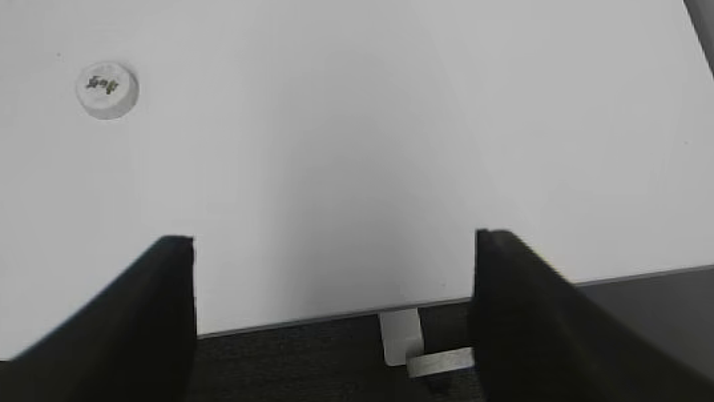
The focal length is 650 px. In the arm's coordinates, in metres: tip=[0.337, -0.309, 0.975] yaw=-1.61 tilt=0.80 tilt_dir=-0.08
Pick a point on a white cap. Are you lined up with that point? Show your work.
White cap: at (107, 85)
Spot straight below the gripper: (306, 383)
Offset right in the image: about -0.112 m
Offset up in the image: about 0.138 m
Image right, in the arm's axes = (cos(yaw), sin(yaw)) = (cos(-1.61), sin(-1.61)) = (-0.039, -0.999)
Image up, in the arm's axes = (-sin(yaw), cos(yaw)) = (0.999, -0.039)
Move = offset right * image right + offset up * image up = -0.112 * (-0.039, -0.999) + 0.138 * (0.999, -0.039) = (0.142, 0.107) m
New position = tip + move = (0.337, -0.309) + (0.142, 0.107) = (0.479, -0.202) m
Length of the move = sqrt(0.142^2 + 0.107^2) = 0.178 m
Lined up (within 0.02 m)? 0.178 >= 0.02, so no
